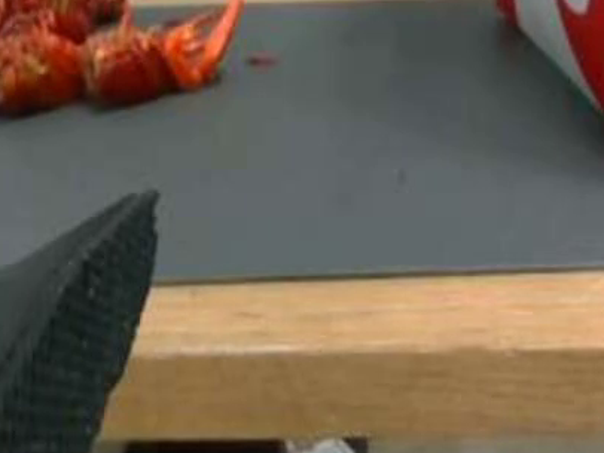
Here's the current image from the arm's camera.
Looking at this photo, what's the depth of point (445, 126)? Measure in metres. Close to 0.327 metres.
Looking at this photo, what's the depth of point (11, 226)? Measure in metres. Close to 0.274 metres.
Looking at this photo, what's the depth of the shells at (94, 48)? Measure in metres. Close to 0.367 metres.
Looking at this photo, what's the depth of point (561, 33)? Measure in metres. Close to 0.355 metres.
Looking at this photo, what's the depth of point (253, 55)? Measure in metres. Close to 0.465 metres.
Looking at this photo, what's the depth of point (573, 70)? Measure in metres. Close to 0.360 metres.
